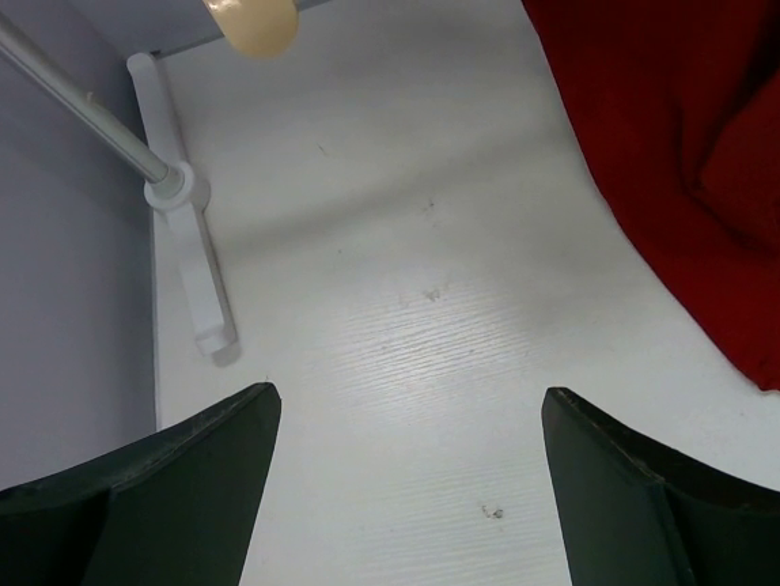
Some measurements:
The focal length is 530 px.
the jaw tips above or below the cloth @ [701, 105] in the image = below
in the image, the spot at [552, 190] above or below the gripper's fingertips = above
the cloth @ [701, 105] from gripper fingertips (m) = 0.362
